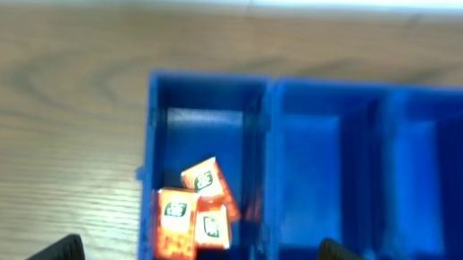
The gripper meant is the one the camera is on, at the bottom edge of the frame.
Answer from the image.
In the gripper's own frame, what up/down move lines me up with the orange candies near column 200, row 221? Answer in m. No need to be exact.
Down 0.10 meters.
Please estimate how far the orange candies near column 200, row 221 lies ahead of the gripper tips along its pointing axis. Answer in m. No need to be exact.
0.13 meters.
